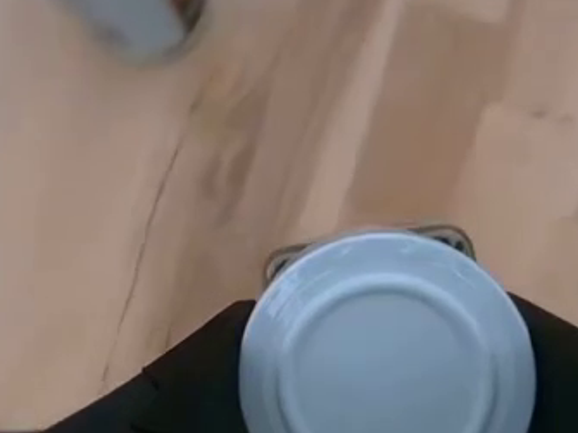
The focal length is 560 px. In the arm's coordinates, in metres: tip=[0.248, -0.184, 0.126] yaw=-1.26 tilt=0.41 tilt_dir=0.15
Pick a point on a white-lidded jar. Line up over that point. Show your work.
White-lidded jar: pixel (385, 376)
Spot straight below the gripper: (367, 324)
Offset right in the picture ~ -0.001 m
Offset up in the picture ~ -0.004 m
Picture right, in the arm's axes = (cos(yaw), sin(yaw)) = (cos(-1.26), sin(-1.26)) = (0.306, -0.952)
Picture up, in the arm's axes = (-sin(yaw), cos(yaw)) = (0.952, 0.306)
Move = offset right * picture right + offset up * picture up = -0.001 * (0.306, -0.952) + (-0.004) * (0.952, 0.306) = (-0.004, 0.000) m
Target = tip + move = (0.248, -0.184) + (-0.004, 0.000) = (0.244, -0.184) m
Length of the move = sqrt((-0.004)**2 + 0.000**2) = 0.004 m
Lined up before the move (within 0.02 m)? 0.004 < 0.02, so yes
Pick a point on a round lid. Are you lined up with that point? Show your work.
Round lid: pixel (278, 378)
Spot straight below the gripper: (367, 324)
Offset right in the picture ~ -0.017 m
Offset up in the picture ~ -0.004 m
Picture right, in the arm's axes = (cos(yaw), sin(yaw)) = (cos(-1.26), sin(-1.26)) = (0.306, -0.952)
Picture up, in the arm's axes = (-sin(yaw), cos(yaw)) = (0.952, 0.306)
Move = offset right * picture right + offset up * picture up = -0.017 * (0.306, -0.952) + (-0.004) * (0.952, 0.306) = (-0.009, 0.015) m
Target = tip + move = (0.248, -0.184) + (-0.009, 0.015) = (0.239, -0.169) m
Length of the move = sqrt((-0.009)**2 + 0.015**2) = 0.017 m
Lined up (within 0.02 m)? 0.017 < 0.02, so yes
